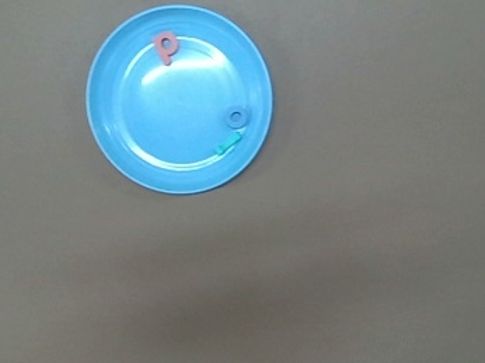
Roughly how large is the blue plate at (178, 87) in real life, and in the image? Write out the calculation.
True span: about 19.7 cm
Edges: (179, 6), (179, 192)
Apparent span = 192 - 6 = 186 px
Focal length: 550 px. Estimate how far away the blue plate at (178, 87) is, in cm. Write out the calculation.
Depth = focal length * true span / apparent span = 550 * 19.7 / 186 = 58.3 cm
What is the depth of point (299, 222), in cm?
62.5
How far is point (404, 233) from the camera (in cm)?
62.6
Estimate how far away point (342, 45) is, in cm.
58.8
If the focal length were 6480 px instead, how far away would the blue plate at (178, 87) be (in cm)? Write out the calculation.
Depth = focal length * true span / apparent span = 6480 * 19.7 / 186 = 686.3 cm
